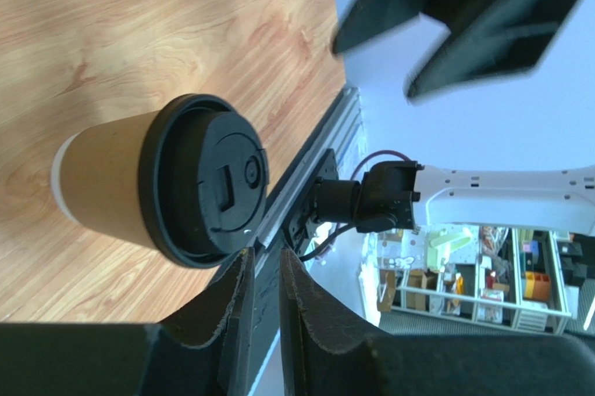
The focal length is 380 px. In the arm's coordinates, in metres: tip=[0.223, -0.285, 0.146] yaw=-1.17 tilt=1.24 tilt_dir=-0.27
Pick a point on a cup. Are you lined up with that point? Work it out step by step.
Cup: at (153, 182)
Spot straight below the gripper: (172, 249)
Error right in the image ≈ -0.012 m
Error up in the image ≈ 0.030 m
Image right, in the arm's axes = (cos(yaw), sin(yaw)) = (cos(-1.17), sin(-1.17)) = (0.390, -0.921)
Image up, in the arm's axes = (-sin(yaw), cos(yaw)) = (0.921, 0.390)
Move = error right × image right + error up × image up = -0.012 × (0.390, -0.921) + 0.030 × (0.921, 0.390) = (0.023, 0.023) m
Goal = tip + move = (0.223, -0.285) + (0.023, 0.023) = (0.246, -0.262) m
Length of the move = √(0.023² + 0.023²) = 0.033 m
Lined up (within 0.02 m)? 0.033 ≥ 0.02, so no
